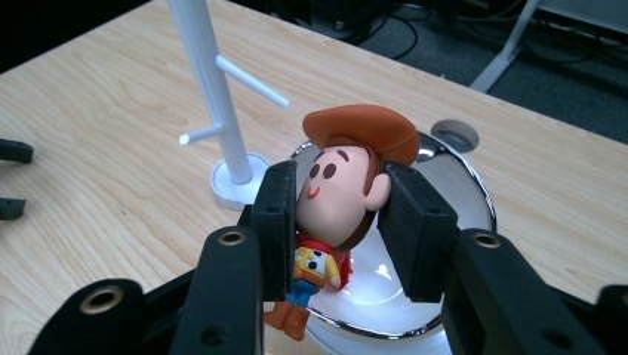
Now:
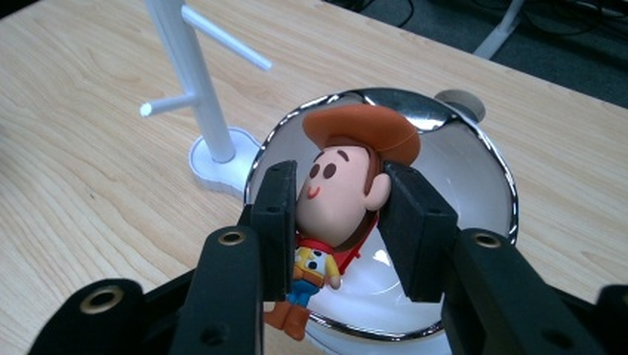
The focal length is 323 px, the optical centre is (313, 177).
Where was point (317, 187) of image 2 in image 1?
moved
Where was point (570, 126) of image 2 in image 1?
[557, 154]
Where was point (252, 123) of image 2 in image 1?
[267, 148]
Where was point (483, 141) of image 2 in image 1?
[468, 169]
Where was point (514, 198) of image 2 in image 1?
[494, 220]
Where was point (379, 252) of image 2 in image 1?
[382, 266]
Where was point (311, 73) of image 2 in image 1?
[321, 103]
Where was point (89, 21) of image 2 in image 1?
[121, 55]
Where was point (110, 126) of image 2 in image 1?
[139, 150]
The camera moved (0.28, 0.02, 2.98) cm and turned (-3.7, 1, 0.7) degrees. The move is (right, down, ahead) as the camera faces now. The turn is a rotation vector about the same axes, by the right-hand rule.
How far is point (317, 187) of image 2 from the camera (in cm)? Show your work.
In image 1: it moved, so can't triangulate
Depth ≈ 9.8 cm
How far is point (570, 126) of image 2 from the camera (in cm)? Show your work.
In image 1: (557, 154)
Lens distortion: small
With the camera's turn undone = (557, 154) rotated by (3.7, -1, -0.7) degrees = (549, 130)
Shift in x = 549 - 570 = -21 px
Pixels from centre = 549 - 313 = 236 px
Depth = (focal length · move right - pixels from centre · move ahead) / shift = (323 · 0.28 - 236 · 2.98) / (-21) = (90.44 - 703.28) / (-21) = -612.84 / (-21) = 29.2 cm
